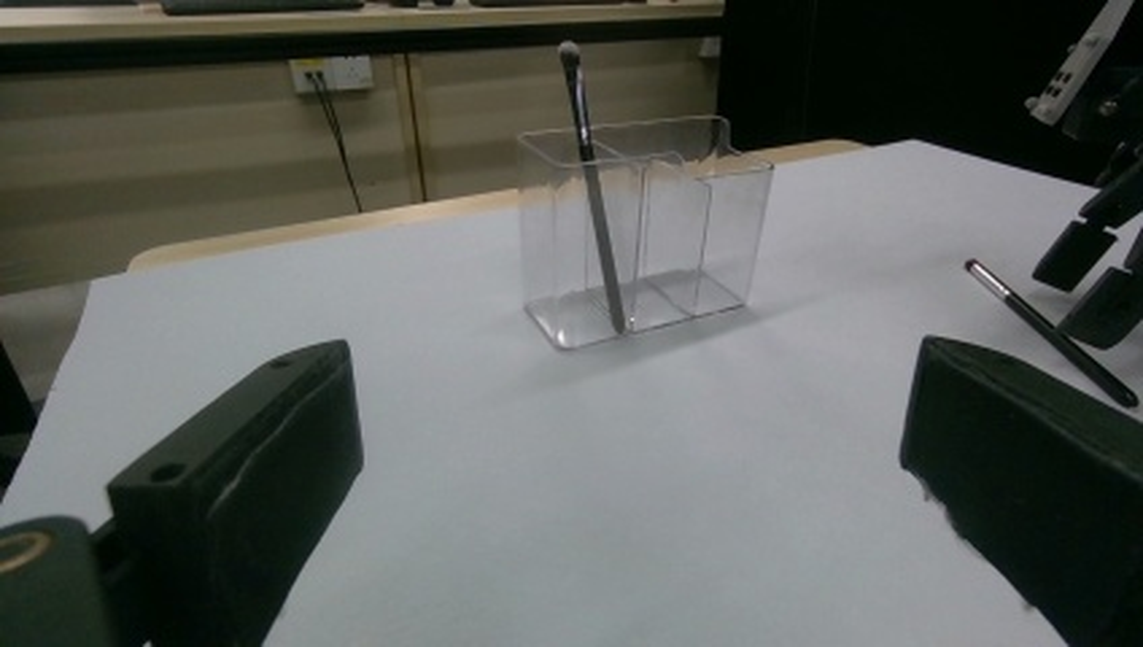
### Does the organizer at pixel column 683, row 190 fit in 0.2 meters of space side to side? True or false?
True

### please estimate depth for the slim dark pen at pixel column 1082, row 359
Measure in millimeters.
300

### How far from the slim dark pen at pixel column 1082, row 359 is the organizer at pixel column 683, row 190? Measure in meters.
0.226

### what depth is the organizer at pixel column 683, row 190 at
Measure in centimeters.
28.8

